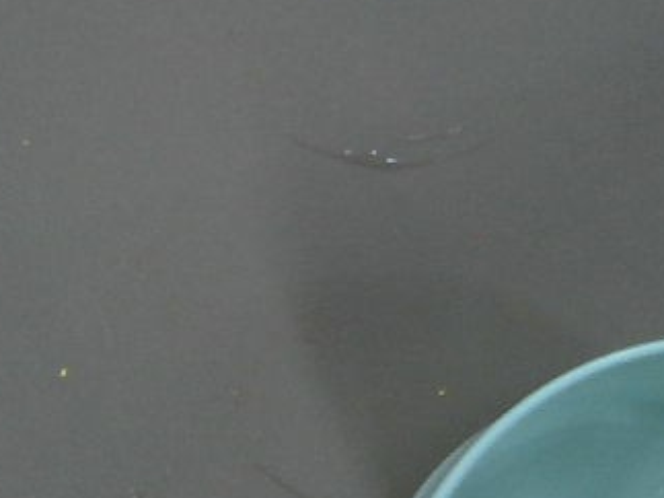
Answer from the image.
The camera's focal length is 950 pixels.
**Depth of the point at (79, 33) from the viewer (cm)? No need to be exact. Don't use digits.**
Nineteen centimetres.

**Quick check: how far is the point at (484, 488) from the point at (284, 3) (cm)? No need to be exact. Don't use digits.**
Ten centimetres.

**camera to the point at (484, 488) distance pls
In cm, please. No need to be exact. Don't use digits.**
Eighteen centimetres.

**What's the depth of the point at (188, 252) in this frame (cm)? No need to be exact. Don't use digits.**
Nineteen centimetres.

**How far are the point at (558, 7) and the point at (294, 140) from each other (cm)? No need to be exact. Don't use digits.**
Six centimetres.

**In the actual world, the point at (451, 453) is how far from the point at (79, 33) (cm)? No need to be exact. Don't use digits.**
Eleven centimetres.

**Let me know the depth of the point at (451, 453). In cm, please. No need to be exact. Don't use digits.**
Twenty centimetres.

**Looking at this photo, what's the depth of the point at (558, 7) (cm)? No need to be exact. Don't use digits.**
Twenty centimetres.

